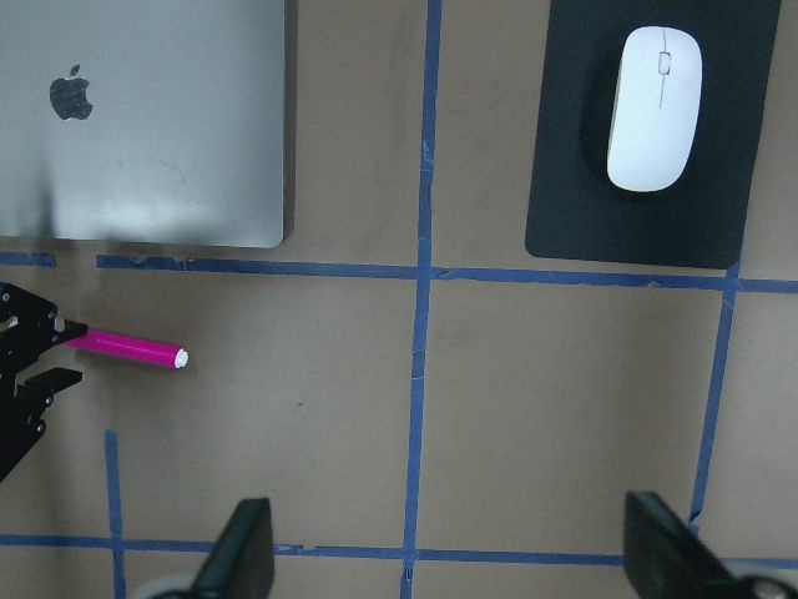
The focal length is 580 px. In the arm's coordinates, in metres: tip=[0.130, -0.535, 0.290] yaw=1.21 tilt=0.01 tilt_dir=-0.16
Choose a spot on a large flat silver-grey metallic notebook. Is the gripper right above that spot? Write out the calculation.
Large flat silver-grey metallic notebook: pixel (161, 139)
Where the gripper would land: (417, 328)
Gap right in the image ≈ -0.184 m
Gap up in the image ≈ 0.144 m
Image right, in the arm's axes = (cos(yaw), sin(yaw)) = (cos(1.21), sin(1.21)) = (0.353, 0.936)
Image up, in the arm's axes = (-sin(yaw), cos(yaw)) = (-0.936, 0.353)
Move = gap right × image right + gap up × image up = -0.184 × (0.353, 0.936) + 0.144 × (-0.936, 0.353) = (-0.200, -0.121) m
New position = tip + move = (0.130, -0.535) + (-0.200, -0.121) = (-0.070, -0.656) m
Distance to move = √((-0.200)² + (-0.121)²) = 0.234 m
Lined up (within 0.02 m)? 0.234 ≥ 0.02, so no
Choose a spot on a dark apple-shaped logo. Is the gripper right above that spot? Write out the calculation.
Dark apple-shaped logo: pixel (72, 96)
Where the gripper would land: (417, 328)
Gap right in the image ≈ -0.245 m
Gap up in the image ≈ 0.175 m
Image right, in the arm's axes = (cos(yaw), sin(yaw)) = (cos(1.21), sin(1.21)) = (0.353, 0.936)
Image up, in the arm's axes = (-sin(yaw), cos(yaw)) = (-0.936, 0.353)
Move = gap right × image right + gap up × image up = -0.245 × (0.353, 0.936) + 0.175 × (-0.936, 0.353) = (-0.250, -0.168) m
New position = tip + move = (0.130, -0.535) + (-0.250, -0.168) = (-0.120, -0.703) m
Distance to move = √((-0.250)² + (-0.168)²) = 0.301 m
Lined up (within 0.02 m)? 0.301 ≥ 0.02, so no
